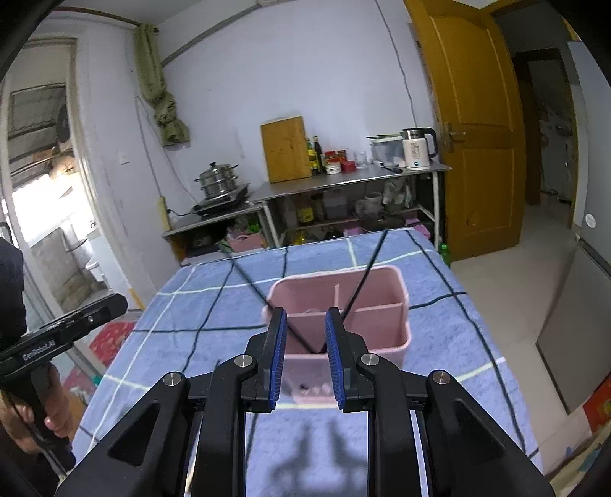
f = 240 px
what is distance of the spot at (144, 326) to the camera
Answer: I'd say 48.7 centimetres.
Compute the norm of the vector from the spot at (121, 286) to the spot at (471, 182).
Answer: My estimate is 274.5 centimetres.
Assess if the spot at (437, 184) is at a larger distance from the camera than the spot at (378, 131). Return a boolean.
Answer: False
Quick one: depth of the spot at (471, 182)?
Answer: It's roughly 119.2 centimetres from the lens.
